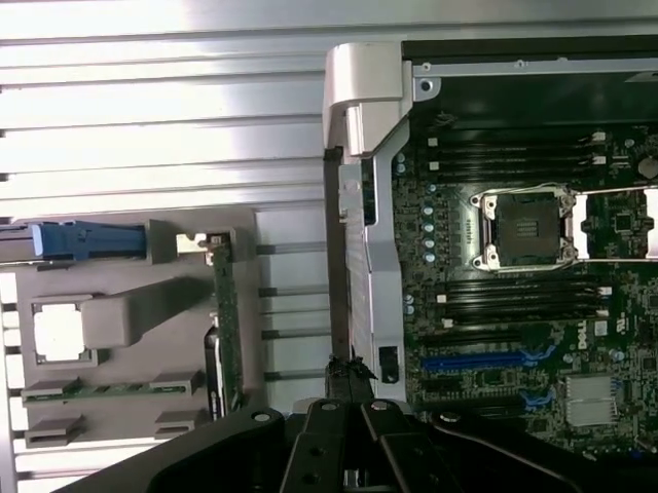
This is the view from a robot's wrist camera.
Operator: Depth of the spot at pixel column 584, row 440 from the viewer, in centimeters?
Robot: ~37.1 cm
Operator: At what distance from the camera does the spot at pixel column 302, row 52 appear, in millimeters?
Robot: ~371 mm
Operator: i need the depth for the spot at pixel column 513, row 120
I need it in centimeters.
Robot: ~33.6 cm
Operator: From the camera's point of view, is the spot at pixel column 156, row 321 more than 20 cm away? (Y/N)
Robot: Y
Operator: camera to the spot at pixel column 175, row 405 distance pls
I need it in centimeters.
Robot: ~37.0 cm
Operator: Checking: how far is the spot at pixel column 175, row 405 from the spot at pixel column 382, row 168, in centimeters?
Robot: ~29.3 cm
